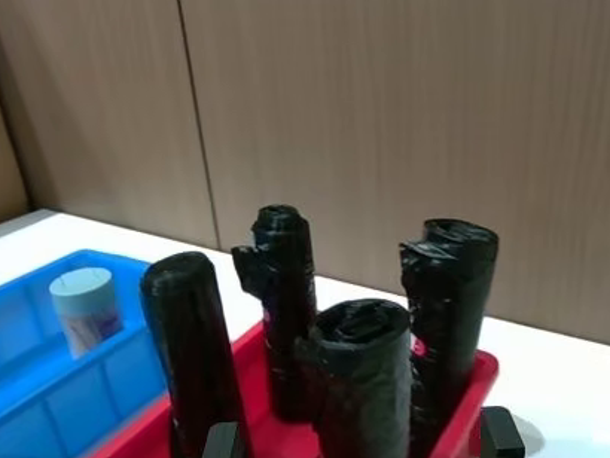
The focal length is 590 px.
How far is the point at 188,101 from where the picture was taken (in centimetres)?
68.3

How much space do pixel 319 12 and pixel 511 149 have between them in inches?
8.52

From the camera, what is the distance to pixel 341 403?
0.824ft

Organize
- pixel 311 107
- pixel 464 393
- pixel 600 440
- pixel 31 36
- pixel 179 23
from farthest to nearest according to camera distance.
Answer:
pixel 31 36
pixel 179 23
pixel 311 107
pixel 600 440
pixel 464 393

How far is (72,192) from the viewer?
0.90 meters

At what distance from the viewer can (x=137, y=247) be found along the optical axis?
77.6 centimetres

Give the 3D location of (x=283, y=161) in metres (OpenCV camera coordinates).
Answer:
(-0.022, -0.071, 0.629)

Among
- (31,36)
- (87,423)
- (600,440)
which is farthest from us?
(31,36)

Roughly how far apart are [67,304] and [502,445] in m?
0.42

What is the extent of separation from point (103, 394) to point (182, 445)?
0.381 ft

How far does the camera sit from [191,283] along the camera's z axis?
0.31 metres

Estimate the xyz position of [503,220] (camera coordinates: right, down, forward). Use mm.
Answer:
(176, -7, 507)

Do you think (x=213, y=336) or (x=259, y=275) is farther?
(x=259, y=275)

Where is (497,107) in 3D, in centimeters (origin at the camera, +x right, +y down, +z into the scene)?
(15.8, -10.0, 47.4)

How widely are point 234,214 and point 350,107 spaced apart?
21.6cm

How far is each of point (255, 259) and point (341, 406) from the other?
6.10 inches

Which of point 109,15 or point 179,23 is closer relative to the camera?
point 179,23

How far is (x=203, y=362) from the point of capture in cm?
32.5

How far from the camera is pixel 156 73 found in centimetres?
69.7

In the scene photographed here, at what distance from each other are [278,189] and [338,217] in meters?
0.08

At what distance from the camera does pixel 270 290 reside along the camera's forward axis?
0.39 m

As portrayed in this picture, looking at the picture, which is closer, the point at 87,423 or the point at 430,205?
the point at 87,423

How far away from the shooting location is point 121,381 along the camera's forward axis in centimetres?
44.6
